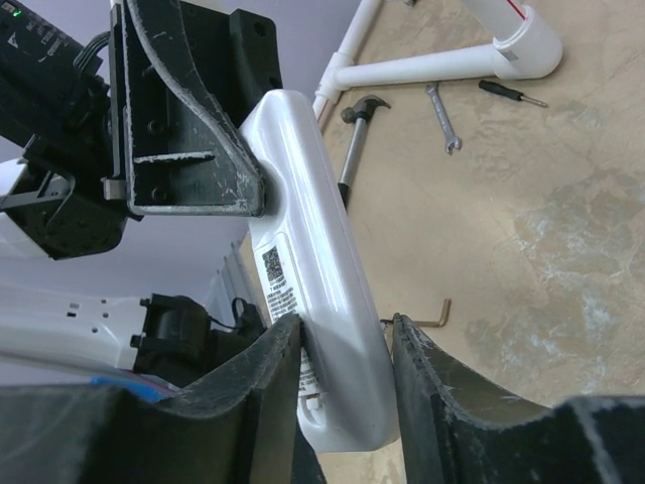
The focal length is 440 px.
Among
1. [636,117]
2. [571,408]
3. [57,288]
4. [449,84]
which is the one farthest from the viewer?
[57,288]

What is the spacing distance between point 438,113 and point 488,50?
81 millimetres

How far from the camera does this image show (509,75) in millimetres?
326

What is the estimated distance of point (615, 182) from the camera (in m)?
0.246

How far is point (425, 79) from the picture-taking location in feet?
1.429

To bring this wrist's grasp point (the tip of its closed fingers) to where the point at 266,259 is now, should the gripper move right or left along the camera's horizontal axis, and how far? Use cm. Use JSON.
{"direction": "left", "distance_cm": 2.9}

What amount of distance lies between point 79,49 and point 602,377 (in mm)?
338

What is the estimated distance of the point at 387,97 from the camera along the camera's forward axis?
0.517 metres

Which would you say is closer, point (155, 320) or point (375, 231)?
point (375, 231)

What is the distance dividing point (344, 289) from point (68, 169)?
0.767 feet

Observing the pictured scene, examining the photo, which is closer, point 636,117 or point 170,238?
point 636,117

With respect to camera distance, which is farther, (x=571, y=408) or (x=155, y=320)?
(x=155, y=320)

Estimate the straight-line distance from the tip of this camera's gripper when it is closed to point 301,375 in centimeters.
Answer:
2.3

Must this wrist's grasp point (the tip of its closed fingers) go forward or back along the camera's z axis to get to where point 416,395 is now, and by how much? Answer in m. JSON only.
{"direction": "back", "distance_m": 0.051}

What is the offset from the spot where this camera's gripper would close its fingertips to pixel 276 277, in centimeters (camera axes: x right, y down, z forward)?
(-2.5, -1.5, 0.9)

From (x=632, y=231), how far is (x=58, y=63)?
1.086 ft

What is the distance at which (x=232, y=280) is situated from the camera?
742 mm

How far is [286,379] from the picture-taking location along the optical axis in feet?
0.351

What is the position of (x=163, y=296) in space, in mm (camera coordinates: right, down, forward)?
(-175, 61, 497)

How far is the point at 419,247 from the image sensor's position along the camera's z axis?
372mm

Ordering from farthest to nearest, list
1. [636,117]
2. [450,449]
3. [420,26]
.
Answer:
1. [420,26]
2. [636,117]
3. [450,449]

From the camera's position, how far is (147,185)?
0.201 meters

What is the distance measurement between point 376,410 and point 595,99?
26.3cm

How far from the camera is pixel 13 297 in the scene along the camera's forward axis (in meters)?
0.436

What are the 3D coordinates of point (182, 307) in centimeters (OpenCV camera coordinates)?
(-15.4, 7.3, 49.9)

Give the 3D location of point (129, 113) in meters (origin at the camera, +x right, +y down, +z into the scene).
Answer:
(-0.083, -0.056, 0.196)

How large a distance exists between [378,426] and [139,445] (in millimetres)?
102
